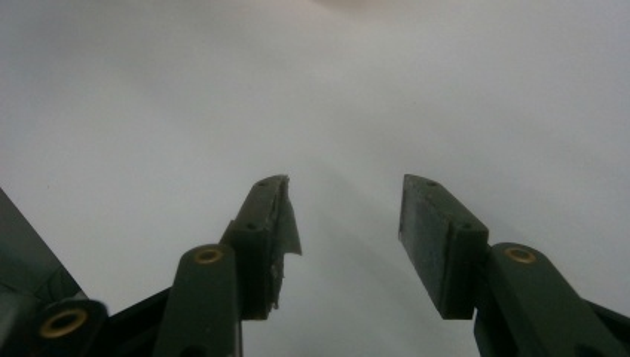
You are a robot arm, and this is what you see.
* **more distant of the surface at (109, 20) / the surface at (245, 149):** The surface at (109, 20)
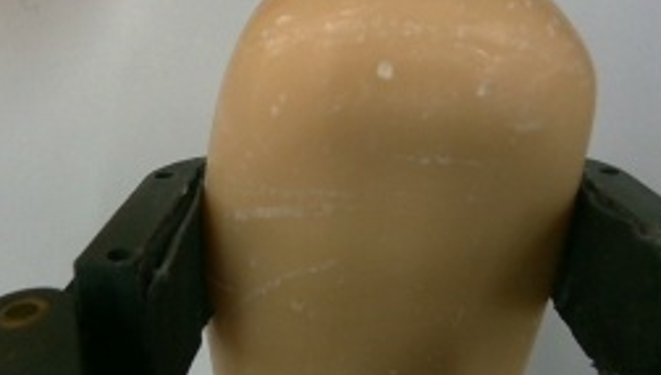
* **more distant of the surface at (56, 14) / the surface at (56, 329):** The surface at (56, 14)
